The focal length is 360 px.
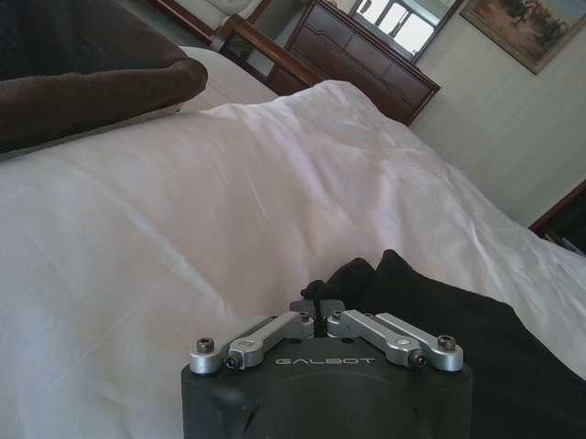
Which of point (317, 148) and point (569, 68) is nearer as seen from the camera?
point (317, 148)

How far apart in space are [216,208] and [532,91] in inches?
136.72

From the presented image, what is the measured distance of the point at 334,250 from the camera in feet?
0.997

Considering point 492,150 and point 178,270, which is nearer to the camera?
point 178,270

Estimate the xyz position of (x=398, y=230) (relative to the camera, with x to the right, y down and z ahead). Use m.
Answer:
(0.128, 0.008, 0.444)

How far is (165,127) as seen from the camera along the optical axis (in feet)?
0.843

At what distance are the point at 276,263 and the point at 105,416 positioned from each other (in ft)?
0.438

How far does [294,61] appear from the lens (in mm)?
1413

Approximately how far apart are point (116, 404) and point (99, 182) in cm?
10.1

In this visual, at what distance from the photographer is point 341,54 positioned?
2.653 meters

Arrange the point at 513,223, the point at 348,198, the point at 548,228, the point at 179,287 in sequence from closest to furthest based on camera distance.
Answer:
1. the point at 179,287
2. the point at 348,198
3. the point at 513,223
4. the point at 548,228

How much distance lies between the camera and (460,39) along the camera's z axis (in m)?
2.845

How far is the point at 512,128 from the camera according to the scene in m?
3.019

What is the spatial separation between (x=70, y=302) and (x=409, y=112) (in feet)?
9.498

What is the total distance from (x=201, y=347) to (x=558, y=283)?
3.390ft

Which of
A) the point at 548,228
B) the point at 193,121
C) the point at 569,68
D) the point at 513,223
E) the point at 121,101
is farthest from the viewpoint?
the point at 548,228

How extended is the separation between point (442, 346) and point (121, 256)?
0.429 feet

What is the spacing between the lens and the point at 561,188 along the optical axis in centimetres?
312.0

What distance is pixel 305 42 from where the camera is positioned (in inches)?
105.10

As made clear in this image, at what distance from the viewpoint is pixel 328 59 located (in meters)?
2.684

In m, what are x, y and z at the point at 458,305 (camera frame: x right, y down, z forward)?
(0.161, 0.080, 0.353)

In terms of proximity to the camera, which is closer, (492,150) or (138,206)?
(138,206)

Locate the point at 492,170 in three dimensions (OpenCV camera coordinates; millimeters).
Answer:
(1752, -475, 3183)
